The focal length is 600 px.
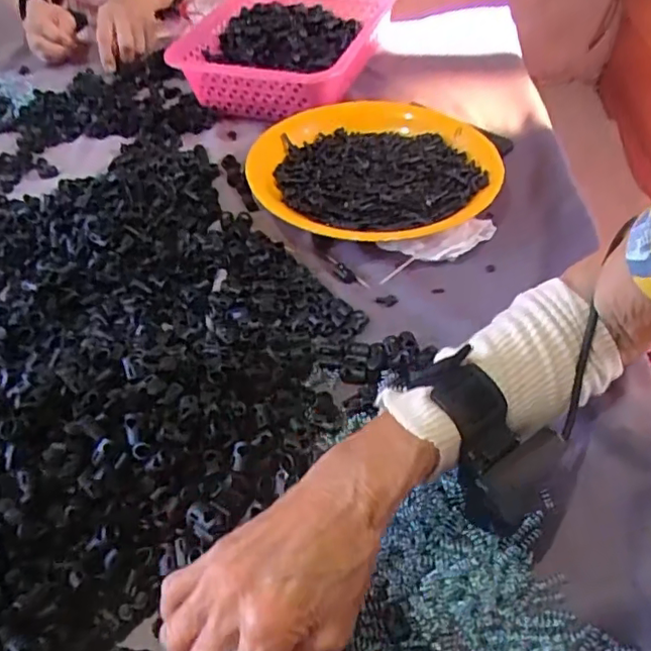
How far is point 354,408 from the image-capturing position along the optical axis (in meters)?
0.44

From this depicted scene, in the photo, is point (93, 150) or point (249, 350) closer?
point (249, 350)

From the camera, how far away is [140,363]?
0.43 m

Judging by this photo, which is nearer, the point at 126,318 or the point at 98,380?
the point at 98,380

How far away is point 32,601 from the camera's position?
1.100ft

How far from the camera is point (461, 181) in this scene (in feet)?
1.93

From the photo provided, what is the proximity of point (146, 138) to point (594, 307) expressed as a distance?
1.841 ft

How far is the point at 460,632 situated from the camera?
12.93 inches

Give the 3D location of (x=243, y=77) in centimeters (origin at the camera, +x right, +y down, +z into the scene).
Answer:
(-9.0, -27.7, 68.9)

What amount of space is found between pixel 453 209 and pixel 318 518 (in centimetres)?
36.2

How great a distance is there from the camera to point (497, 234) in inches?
22.15

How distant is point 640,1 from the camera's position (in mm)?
1344

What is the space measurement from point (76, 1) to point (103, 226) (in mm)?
765

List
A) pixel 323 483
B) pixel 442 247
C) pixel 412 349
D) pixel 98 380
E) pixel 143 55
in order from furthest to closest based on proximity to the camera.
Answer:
1. pixel 143 55
2. pixel 442 247
3. pixel 412 349
4. pixel 98 380
5. pixel 323 483

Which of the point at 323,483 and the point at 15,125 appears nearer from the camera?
the point at 323,483

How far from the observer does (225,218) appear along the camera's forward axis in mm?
595

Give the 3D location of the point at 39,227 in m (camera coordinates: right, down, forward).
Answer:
(-0.260, -0.089, 0.570)

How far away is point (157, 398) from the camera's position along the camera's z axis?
0.41 metres

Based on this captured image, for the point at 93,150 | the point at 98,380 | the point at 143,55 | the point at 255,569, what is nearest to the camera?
the point at 255,569

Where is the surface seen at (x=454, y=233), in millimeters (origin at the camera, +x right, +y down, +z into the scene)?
(118, -83, 544)

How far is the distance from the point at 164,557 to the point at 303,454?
0.10m

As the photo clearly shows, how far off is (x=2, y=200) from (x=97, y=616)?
0.49 metres

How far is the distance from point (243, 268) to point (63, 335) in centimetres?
15.7
